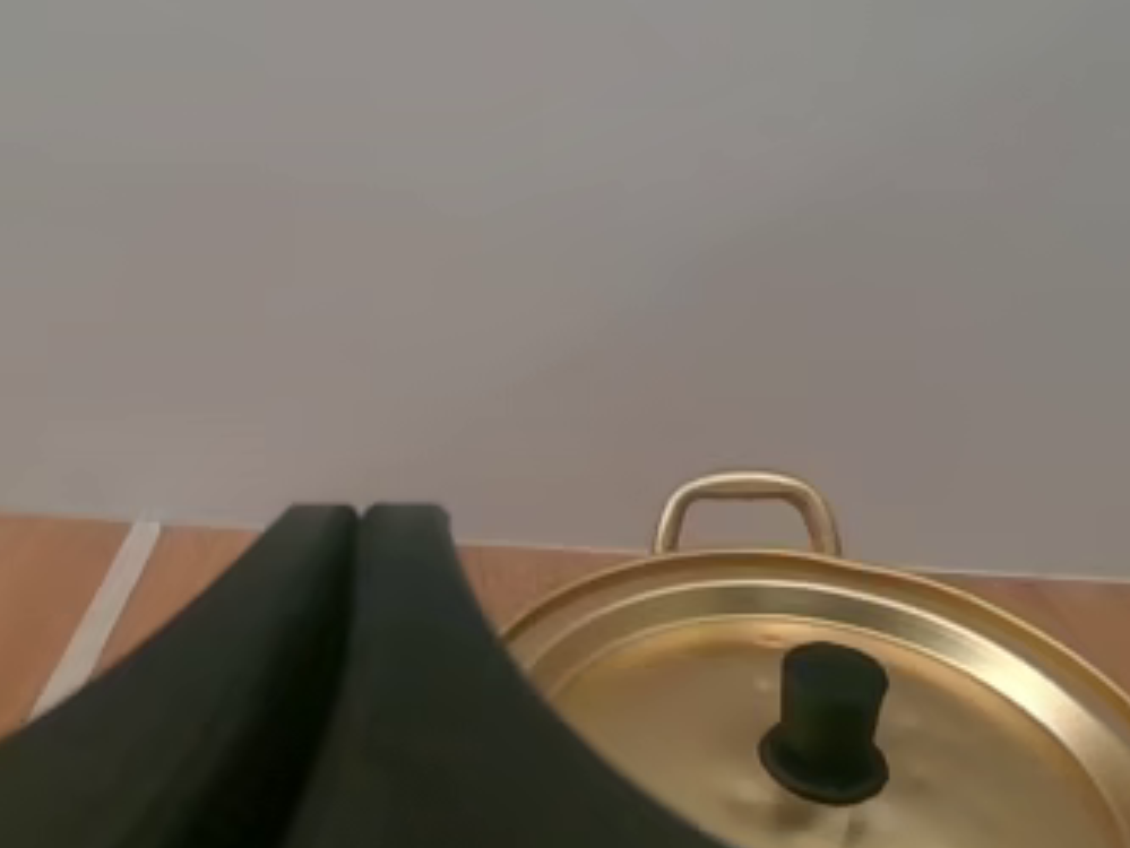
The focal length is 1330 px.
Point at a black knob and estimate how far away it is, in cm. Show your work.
Position in the image: (816, 751)
Opposite edges: (824, 642), (824, 802)
Apparent size = 802 − 642 = 160 px
Actual size ≈ 3.3 cm
Depth = focal length × actual size ÷ apparent size = 1330 × 3.3 ÷ 160 = 27.4 cm
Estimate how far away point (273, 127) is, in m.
0.453
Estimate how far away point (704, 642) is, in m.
0.349
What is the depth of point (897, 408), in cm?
48.1
